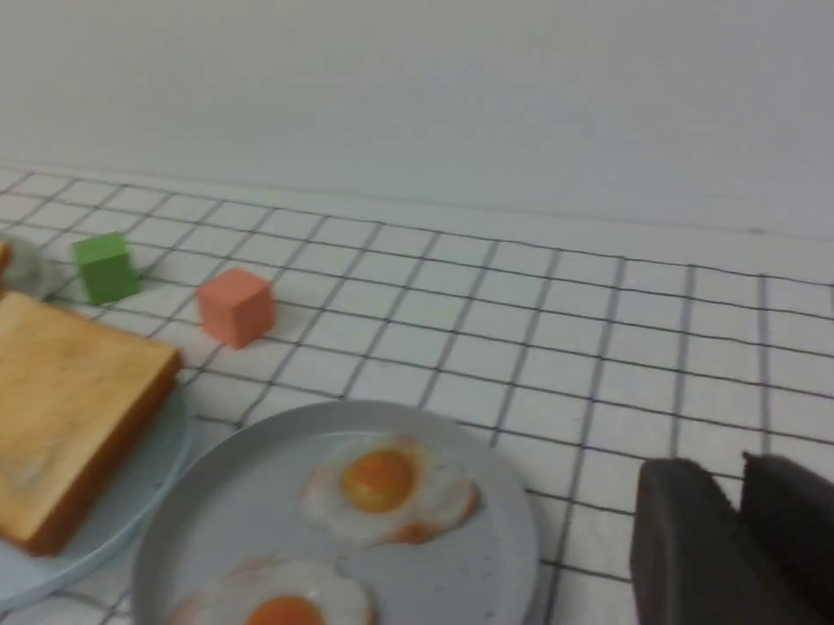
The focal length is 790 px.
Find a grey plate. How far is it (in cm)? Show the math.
Position in the image: (457, 580)
Endpoints: (156, 513), (532, 513)
Apparent size = 532 - 156 = 376 px
True size ≈ 18.3 cm
Depth = focal length · true size / apparent size = 790 · 18.3 / 376 = 38.4 cm
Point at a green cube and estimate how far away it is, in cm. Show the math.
Position in the image: (109, 276)
Endpoints: (96, 236), (117, 299)
Apparent size = √((117 - 96)² + (299 - 236)²) = 66 px
True size ≈ 4.7 cm
Depth = focal length · true size / apparent size = 790 · 4.7 / 66 = 56.3 cm
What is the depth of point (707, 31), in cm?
52.1
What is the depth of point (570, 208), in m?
0.625
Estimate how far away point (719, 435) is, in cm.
43.7
